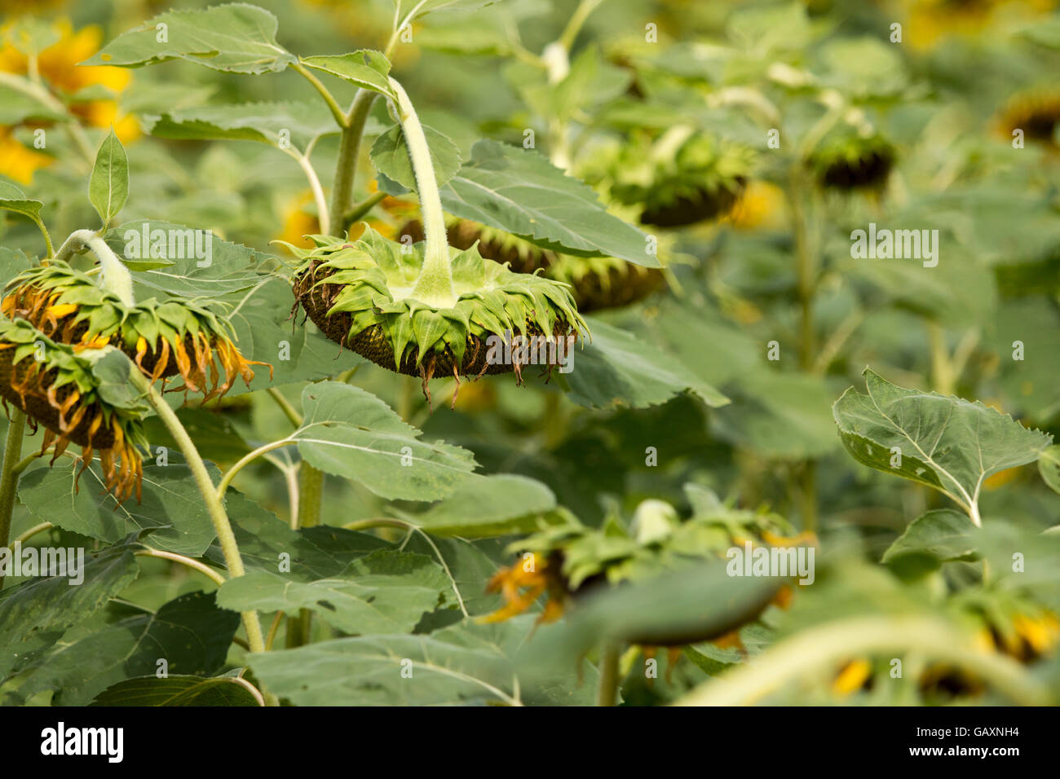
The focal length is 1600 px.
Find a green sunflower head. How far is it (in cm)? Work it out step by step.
Location: (421, 327)
Endpoints: (293, 285), (586, 332)
Size in the image = sqrt((586 - 293)^2 + (332 - 285)^2) = 297 px
True size ≈ 18.1 cm
Depth = focal length * true size / size in the image = 1600 * 18.1 / 297 = 97.5 cm
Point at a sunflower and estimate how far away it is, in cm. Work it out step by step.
Location: (632, 556)
Endpoints: (488, 585), (810, 534)
Size in the image = sqrt((810 - 488)^2 + (585 - 534)^2) = 326 px
True size ≈ 16.3 cm
Depth = focal length * true size / size in the image = 1600 * 16.3 / 326 = 80.0 cm
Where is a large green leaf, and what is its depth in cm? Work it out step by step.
Location: (427, 663)
Endpoints: (255, 673), (593, 673)
Size in the image = 593 - 255 = 338 px
True size ≈ 18.3 cm
Depth = focal length * true size / size in the image = 1600 * 18.3 / 338 = 86.6 cm
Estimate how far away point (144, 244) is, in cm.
103.9
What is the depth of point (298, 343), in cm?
112.2
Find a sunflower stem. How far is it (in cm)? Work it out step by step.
Location: (208, 497)
Endpoints: (136, 370), (263, 649)
Size in the image = sqrt((263 - 136)^2 + (649 - 370)^2) = 307 px
True size ≈ 18.3 cm
Depth = focal length * true size / size in the image = 1600 * 18.3 / 307 = 95.4 cm
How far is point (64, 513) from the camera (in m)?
1.016
